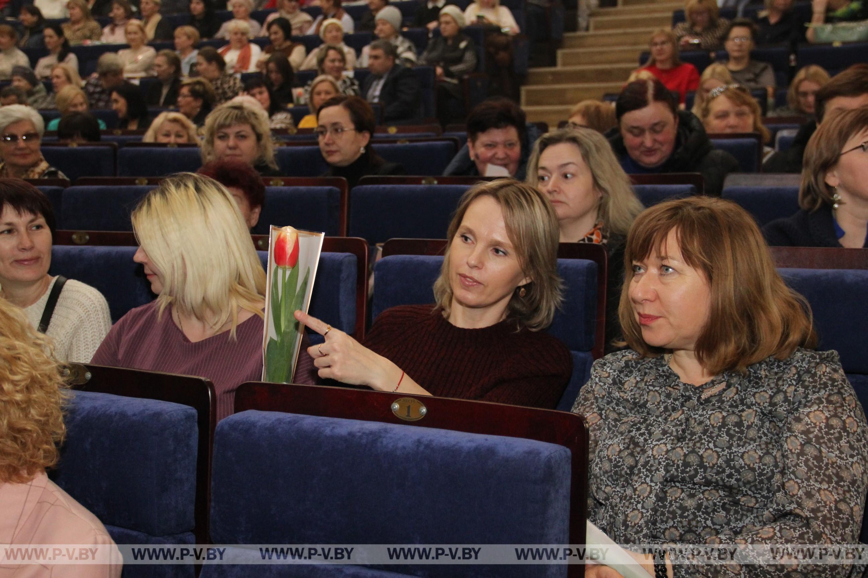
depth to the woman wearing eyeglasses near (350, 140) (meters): 4.8
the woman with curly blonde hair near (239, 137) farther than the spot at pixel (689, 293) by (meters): 1.9
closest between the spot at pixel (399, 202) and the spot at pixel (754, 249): spot at pixel (754, 249)
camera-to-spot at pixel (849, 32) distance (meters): 6.8
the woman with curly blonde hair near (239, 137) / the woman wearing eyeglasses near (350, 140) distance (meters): 0.4
